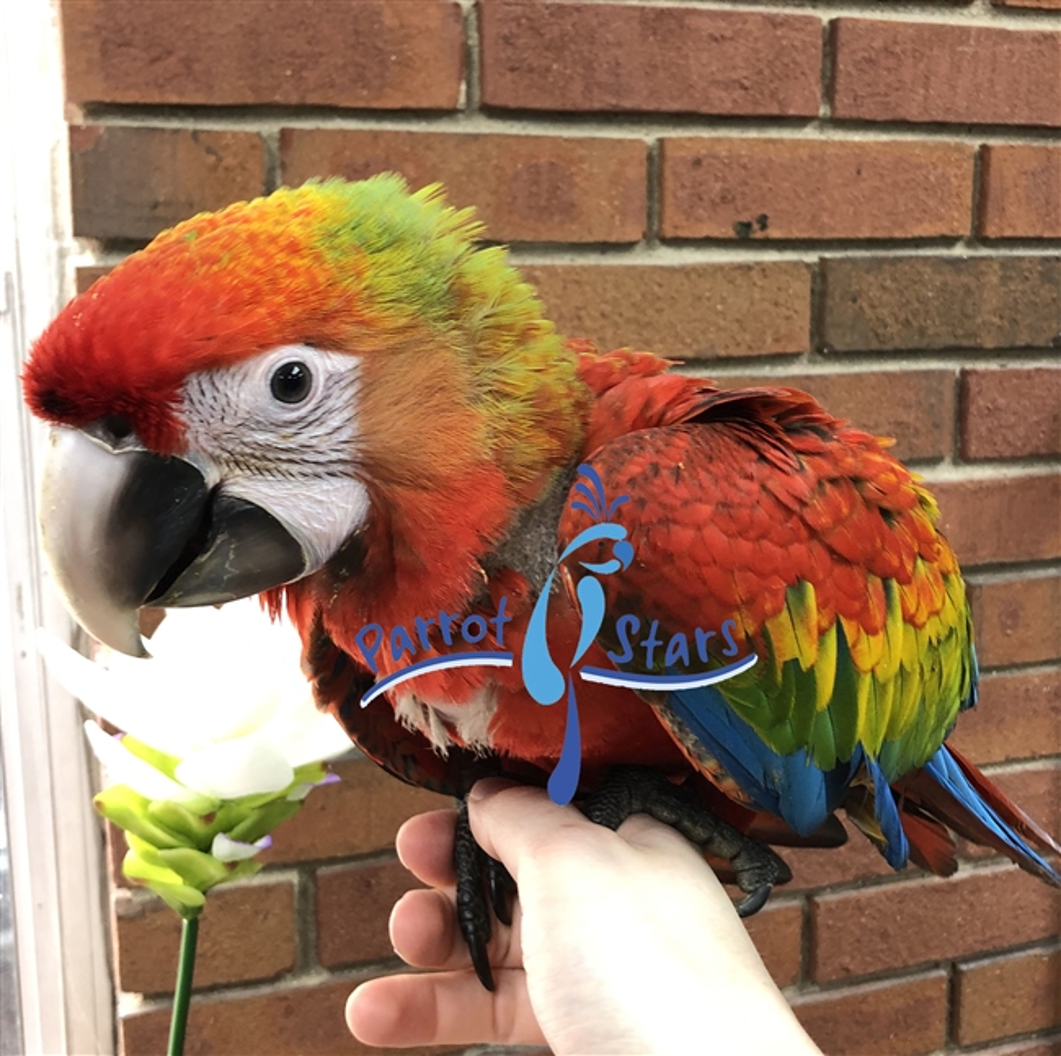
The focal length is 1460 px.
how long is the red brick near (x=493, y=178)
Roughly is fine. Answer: About 0.19 m
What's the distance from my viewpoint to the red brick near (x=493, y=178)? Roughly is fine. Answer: About 0.76 m
